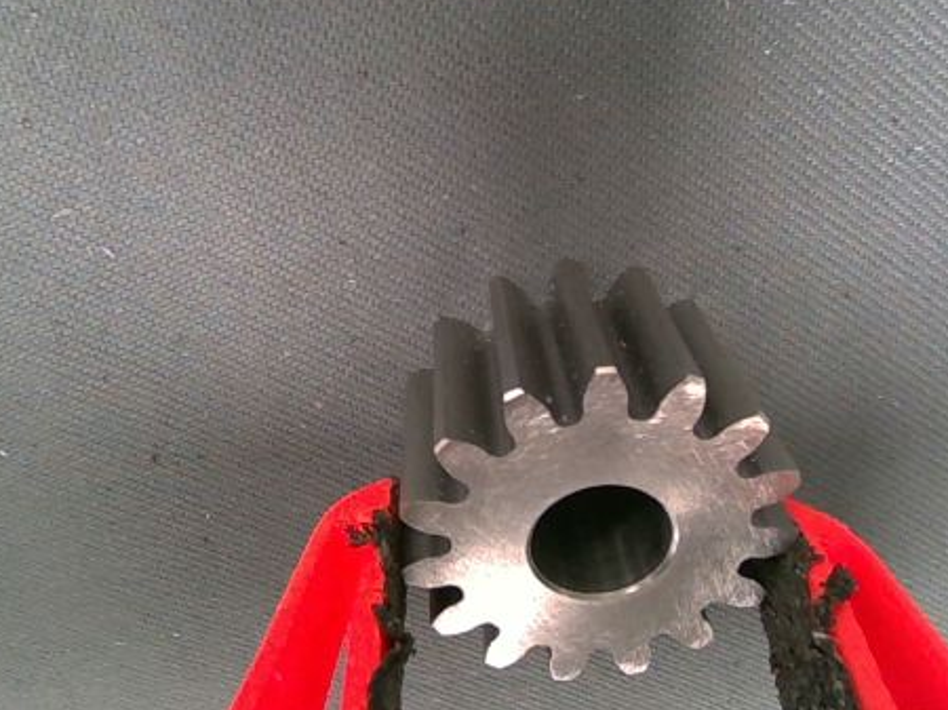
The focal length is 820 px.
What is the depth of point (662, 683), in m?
0.132
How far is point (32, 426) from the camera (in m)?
0.100
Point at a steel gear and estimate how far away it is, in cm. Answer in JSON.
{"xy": [597, 477], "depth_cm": 7.6}
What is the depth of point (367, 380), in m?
0.100
